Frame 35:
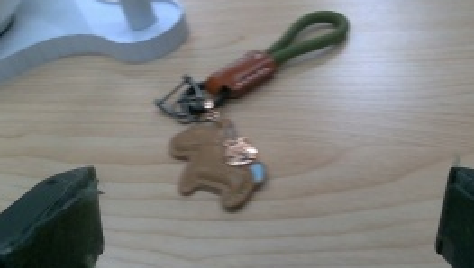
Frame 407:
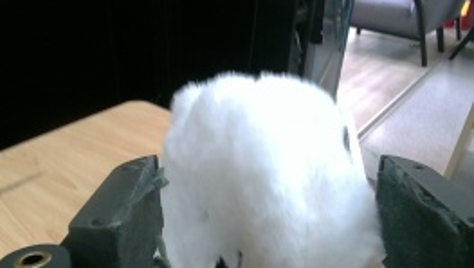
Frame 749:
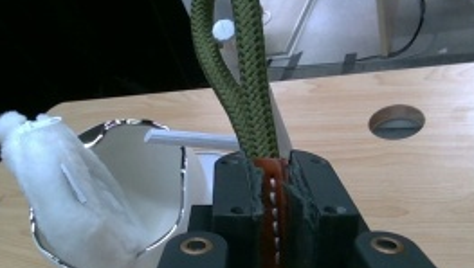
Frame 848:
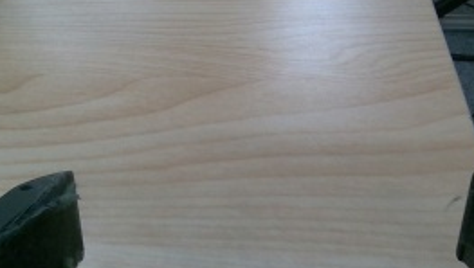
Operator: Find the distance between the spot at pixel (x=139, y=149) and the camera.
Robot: 6.4 inches
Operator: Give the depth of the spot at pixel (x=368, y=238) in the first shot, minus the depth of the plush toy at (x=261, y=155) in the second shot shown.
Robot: 2.3 inches
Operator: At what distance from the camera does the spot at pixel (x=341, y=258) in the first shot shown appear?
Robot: 6.0 inches
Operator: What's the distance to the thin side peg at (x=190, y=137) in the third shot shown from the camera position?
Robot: 7.5 inches
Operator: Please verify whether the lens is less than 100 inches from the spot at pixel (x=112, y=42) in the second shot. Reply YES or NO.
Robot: YES
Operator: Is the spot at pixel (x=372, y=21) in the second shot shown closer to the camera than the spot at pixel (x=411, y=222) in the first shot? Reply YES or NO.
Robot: NO
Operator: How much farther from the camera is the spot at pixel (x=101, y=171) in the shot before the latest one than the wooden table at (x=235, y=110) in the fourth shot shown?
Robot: 4.4 inches
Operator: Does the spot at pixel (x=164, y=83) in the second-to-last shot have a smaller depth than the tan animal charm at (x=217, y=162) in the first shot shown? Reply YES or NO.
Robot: NO
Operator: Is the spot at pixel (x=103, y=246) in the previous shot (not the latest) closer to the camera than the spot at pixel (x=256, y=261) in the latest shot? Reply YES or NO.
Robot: NO
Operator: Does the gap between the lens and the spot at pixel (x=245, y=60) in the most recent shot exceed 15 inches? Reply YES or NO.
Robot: NO
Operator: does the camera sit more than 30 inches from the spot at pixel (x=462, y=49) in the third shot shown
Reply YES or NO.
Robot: YES
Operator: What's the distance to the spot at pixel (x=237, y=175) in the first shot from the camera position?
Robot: 7.2 inches
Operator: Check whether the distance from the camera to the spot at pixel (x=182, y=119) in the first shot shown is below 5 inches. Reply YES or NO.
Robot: NO
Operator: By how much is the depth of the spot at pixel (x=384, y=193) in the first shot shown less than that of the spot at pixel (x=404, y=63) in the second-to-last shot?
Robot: 51.2 inches
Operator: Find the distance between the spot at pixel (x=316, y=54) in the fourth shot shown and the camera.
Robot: 7.7 inches
